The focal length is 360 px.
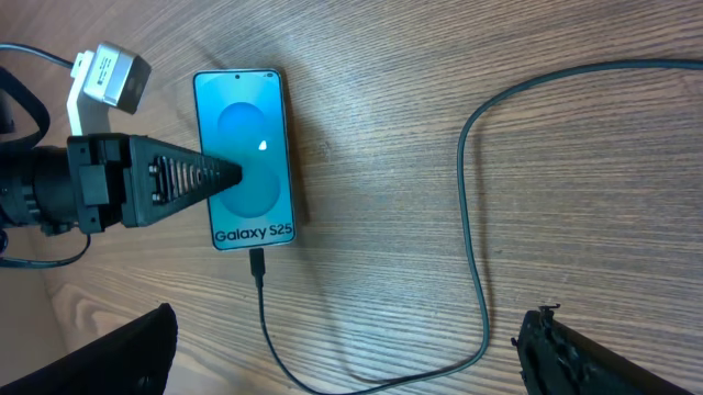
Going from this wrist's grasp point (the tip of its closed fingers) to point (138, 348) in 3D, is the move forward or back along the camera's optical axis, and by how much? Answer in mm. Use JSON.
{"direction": "back", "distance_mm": 17}

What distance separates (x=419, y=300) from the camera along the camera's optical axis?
0.274 m

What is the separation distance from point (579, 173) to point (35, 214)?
1.145 ft

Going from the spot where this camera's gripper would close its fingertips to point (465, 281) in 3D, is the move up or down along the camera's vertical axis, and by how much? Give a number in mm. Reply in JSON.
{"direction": "down", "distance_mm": 25}

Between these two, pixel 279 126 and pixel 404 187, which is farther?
pixel 279 126

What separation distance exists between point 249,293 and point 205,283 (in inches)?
2.98

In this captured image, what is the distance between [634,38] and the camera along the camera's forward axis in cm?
17.5

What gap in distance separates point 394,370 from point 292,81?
257mm

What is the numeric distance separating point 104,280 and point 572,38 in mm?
695

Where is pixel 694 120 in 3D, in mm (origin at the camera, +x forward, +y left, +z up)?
(170, -167, 37)

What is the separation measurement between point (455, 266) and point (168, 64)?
0.348 m

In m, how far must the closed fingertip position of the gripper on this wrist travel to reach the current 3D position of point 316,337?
0.270

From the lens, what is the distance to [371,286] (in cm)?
29.5

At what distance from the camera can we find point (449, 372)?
0.271 metres

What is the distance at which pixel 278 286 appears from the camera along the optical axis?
0.356 metres

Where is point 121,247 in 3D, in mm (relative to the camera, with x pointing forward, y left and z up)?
(527, 338, -76)

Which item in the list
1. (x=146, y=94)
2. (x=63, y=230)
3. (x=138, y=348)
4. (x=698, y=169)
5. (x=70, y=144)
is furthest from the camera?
(x=146, y=94)

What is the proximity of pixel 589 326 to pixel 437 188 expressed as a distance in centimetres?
12.4

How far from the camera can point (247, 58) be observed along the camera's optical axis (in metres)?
0.314

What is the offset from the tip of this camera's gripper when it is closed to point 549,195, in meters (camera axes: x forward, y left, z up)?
(0.115, -0.120, 0.035)

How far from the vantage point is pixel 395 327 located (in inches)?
11.45

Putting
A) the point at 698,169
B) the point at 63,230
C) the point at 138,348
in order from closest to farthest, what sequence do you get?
the point at 138,348 < the point at 698,169 < the point at 63,230

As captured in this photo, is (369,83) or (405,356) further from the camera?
(405,356)

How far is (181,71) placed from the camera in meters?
0.366

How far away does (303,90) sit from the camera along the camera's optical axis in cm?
28.8

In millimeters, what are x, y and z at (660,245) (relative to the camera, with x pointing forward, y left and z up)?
(187, -166, -26)

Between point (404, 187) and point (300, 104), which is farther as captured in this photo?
point (300, 104)
